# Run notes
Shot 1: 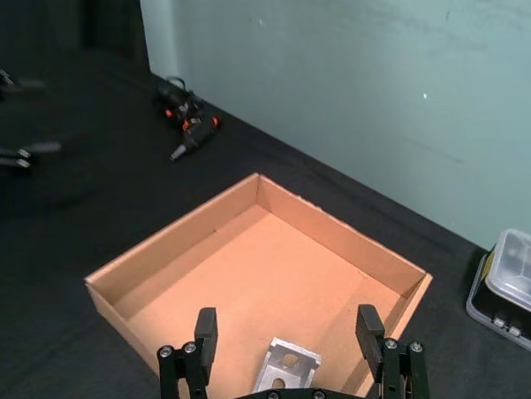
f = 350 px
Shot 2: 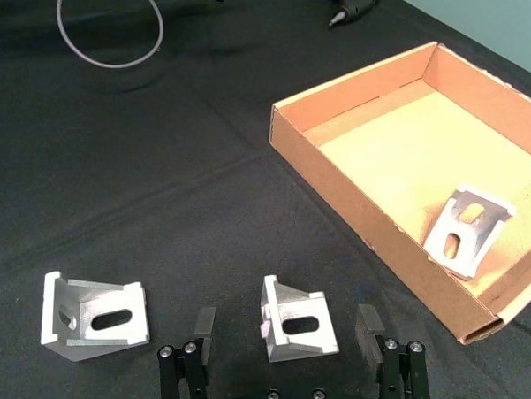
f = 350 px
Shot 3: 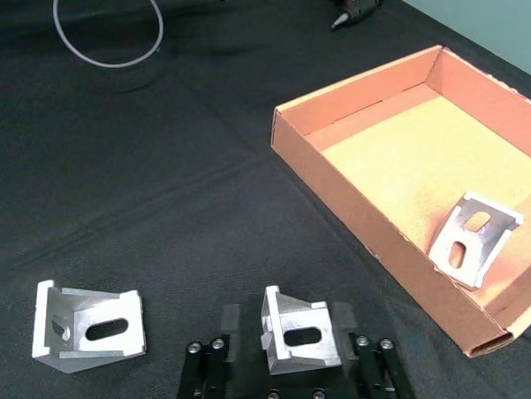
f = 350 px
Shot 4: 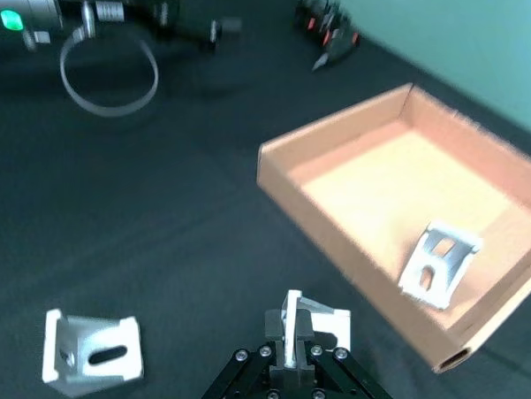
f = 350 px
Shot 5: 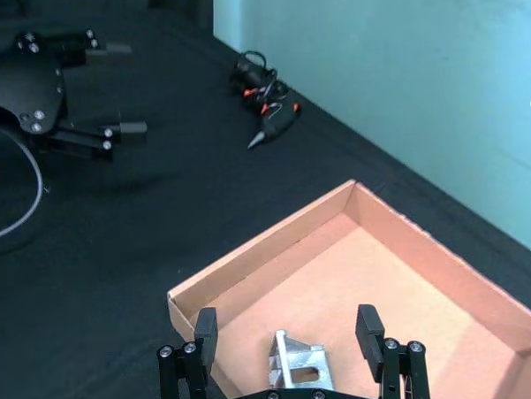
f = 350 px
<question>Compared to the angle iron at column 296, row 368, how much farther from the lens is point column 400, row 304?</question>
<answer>2.1 inches.</answer>
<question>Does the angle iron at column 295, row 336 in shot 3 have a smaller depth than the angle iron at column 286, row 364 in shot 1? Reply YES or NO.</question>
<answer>YES.</answer>
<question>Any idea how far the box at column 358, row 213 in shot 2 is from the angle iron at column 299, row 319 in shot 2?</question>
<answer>3.1 inches.</answer>
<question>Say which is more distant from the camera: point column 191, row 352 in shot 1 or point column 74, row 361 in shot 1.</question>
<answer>Point column 74, row 361 in shot 1.</answer>
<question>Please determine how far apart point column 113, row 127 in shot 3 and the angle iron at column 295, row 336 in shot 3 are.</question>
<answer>8.6 inches.</answer>
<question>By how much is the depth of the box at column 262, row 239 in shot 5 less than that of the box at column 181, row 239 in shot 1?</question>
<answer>2.3 inches.</answer>
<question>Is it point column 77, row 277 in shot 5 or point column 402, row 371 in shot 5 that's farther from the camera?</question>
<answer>Point column 77, row 277 in shot 5.</answer>
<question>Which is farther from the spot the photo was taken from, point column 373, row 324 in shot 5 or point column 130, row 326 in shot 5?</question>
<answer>Point column 130, row 326 in shot 5.</answer>
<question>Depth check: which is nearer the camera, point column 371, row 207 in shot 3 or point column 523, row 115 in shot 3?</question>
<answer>Point column 371, row 207 in shot 3.</answer>
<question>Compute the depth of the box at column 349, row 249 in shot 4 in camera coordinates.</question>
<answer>9.6 inches.</answer>
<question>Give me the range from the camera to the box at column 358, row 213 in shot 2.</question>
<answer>9.2 inches.</answer>
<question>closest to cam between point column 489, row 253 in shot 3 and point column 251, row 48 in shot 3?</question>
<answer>Point column 489, row 253 in shot 3.</answer>
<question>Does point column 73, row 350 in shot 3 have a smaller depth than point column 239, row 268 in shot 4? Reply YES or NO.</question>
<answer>YES.</answer>
